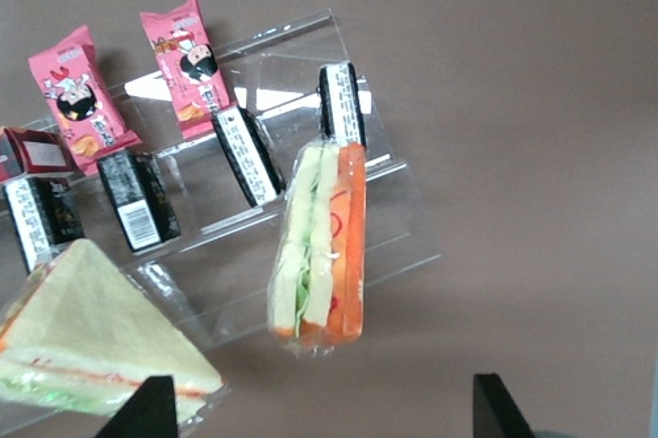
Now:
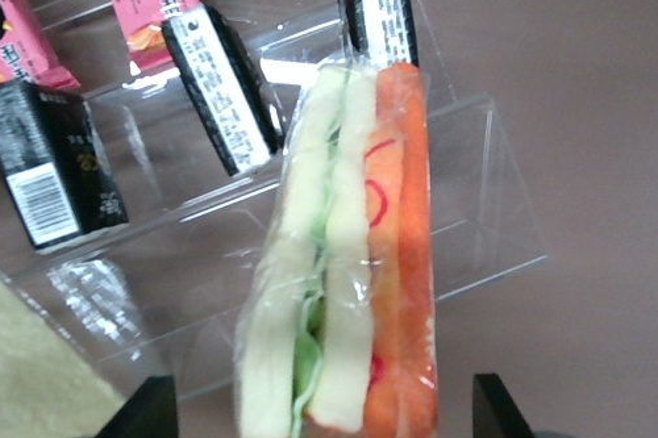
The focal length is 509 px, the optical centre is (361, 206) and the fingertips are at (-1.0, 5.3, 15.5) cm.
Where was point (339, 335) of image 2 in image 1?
[316, 287]
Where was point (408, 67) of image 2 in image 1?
[357, 146]
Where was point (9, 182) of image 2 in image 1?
[119, 211]
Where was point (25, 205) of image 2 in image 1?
[128, 225]
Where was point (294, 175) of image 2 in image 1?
[293, 211]
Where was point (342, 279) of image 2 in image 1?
[318, 262]
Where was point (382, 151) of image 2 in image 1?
[339, 197]
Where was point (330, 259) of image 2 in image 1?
[312, 252]
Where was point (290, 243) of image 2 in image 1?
[292, 245]
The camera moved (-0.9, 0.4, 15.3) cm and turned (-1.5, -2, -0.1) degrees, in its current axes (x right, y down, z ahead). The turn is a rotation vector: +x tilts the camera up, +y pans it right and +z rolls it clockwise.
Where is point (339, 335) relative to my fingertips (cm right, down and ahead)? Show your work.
Same point in image 1: (316, 287)
Lens distortion: small
Without the rotation = (316, 287) rotated by (1.5, 2, 0.1) degrees = (334, 273)
Disparity in y = 273 - 335 = -62 px
Pixels from centre = 273 - 206 = 67 px
Depth = (focal length × move down - pixels from centre × move ahead) / disparity = (509 × 0.4 - 67 × 15.3) / (-62) = (203.6 - 1025.1) / (-62) = -821.5 / (-62) = 13.2 cm
Right of the camera = (x - centre x) × depth / focal length = (339 - 361) × 13.2 / 509 = -0.6 cm
Down from the camera = (y - centre y) × depth / focal length = (335 - 206) × 13.2 / 509 = 3.3 cm
Offset = (right, down, depth) - fingertips = (-0.6, 3.3, 13.2) - (-1.0, 5.3, 15.5) = (0.4, -2.0, -2.3) cm
Between the fingers? no
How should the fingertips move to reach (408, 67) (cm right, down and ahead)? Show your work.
Same point in image 1: (357, 146)
Lens distortion: small
Without the rotation = (357, 146) rotated by (1.5, 2, 0.1) degrees = (375, 132)
Disparity in y = 132 - 67 = 65 px
Pixels from centre = 132 - 206 = -74 px
Depth = (focal length × move down - pixels from centre × move ahead) / disparity = (509 × 0.4 - (-74) × 15.3) / 65 = (203.6 - (-1132.2)) / 65 = 1335.8 / 65 = 20.6 cm
Right of the camera = (x - centre x) × depth / focal length = (408 - 361) × 20.6 / 509 = 1.9 cm
Down from the camera = (y - centre y) × depth / focal length = (67 - 206) × 20.6 / 509 = -5.6 cm
Offset = (right, down, depth) - fingertips = (1.9, -5.6, 20.6) - (-1.0, 5.3, 15.5) = (2.9, -10.9, 5.1) cm
Between the fingers? no
